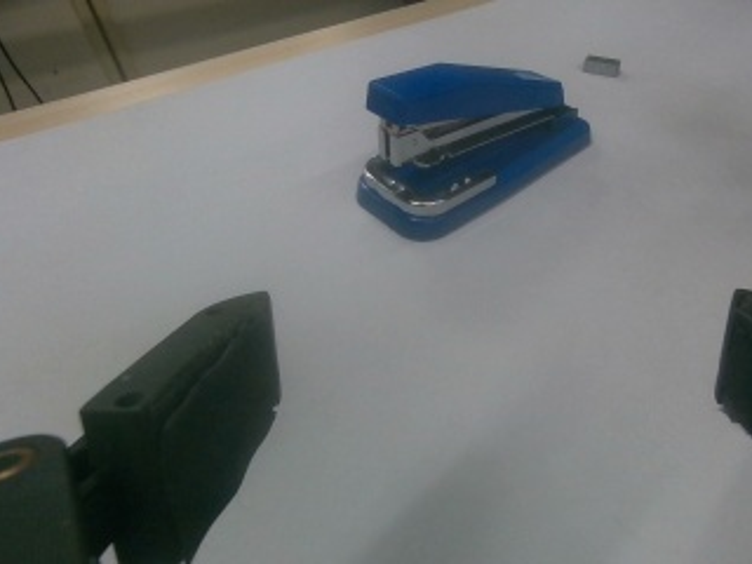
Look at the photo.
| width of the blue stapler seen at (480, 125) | 0.068 metres |
